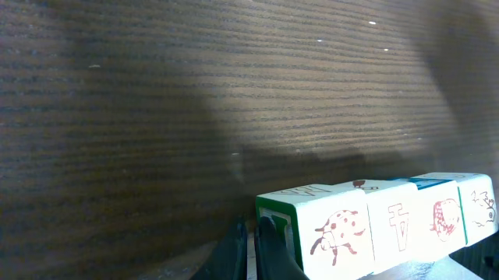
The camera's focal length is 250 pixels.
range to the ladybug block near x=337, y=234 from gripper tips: 3 cm
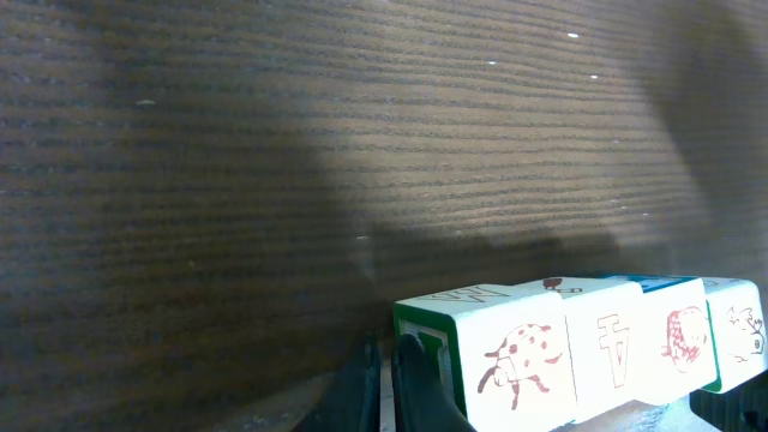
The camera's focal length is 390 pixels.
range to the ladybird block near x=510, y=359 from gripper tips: 3 cm
